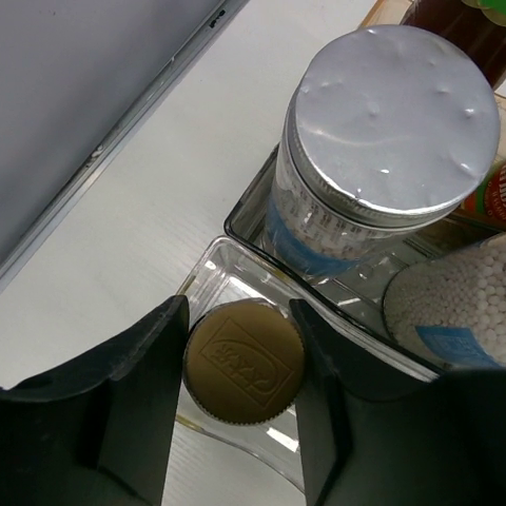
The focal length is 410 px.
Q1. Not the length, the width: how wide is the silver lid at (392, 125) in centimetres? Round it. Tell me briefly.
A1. Measured across, the silver lid at (392, 125) comes to 5 centimetres.

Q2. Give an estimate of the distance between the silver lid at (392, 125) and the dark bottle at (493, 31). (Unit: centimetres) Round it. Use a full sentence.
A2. Taking depth into account, the silver lid at (392, 125) and the dark bottle at (493, 31) are 8 centimetres apart.

